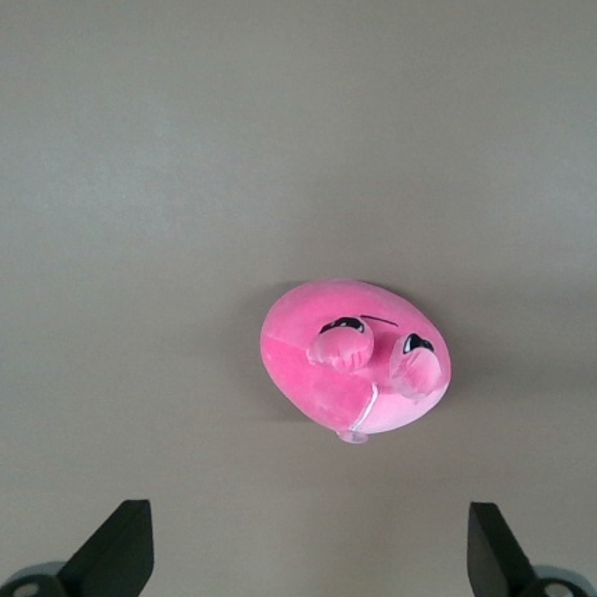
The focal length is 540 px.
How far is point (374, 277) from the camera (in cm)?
59.5
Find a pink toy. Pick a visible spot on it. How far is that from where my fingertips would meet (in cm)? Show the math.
Where the fingertips would meet: at (310, 534), depth ≈ 16.4 cm
Pink toy: at (353, 353), depth ≈ 42.4 cm
Forward = object depth − fingertip depth = 42.4 − 16.4 = 26.0 cm
Right of the fingertips ≈ 1.8 cm
Down from the fingertips ≈ -4.5 cm
Distance = √(forward² + right² + down²) = √(26.0² + 1.8² + (-4.5)²) = 26.4 cm
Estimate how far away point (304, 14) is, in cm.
54.6
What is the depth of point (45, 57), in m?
0.543
